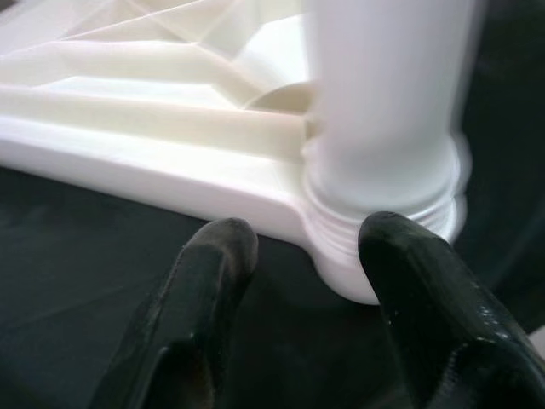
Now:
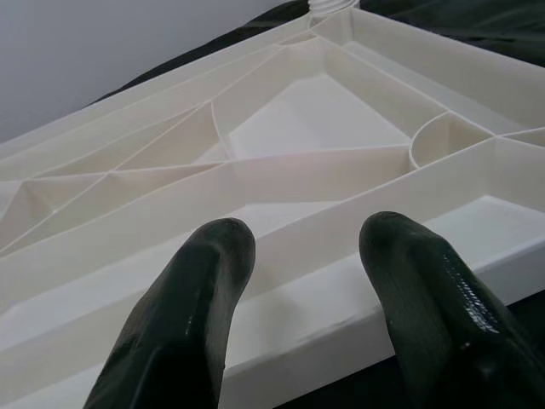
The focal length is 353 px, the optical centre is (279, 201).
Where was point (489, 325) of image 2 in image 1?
on the gripper
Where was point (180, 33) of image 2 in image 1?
out of view
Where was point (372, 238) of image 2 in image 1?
on the gripper
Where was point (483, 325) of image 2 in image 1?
on the gripper
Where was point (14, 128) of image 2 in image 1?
out of view
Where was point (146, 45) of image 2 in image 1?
out of view
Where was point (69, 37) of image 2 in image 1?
out of view
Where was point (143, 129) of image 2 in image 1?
out of view
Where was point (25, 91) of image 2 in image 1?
out of view
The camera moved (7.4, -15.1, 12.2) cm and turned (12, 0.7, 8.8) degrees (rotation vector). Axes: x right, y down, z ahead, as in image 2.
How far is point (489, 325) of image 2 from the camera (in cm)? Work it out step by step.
Same point in image 1: it moves with the camera, so can't triangulate
Estimated depth: about 5.7 cm
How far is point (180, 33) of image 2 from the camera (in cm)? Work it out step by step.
Same point in image 1: out of view, so can't triangulate
Estimated depth: about 53.1 cm
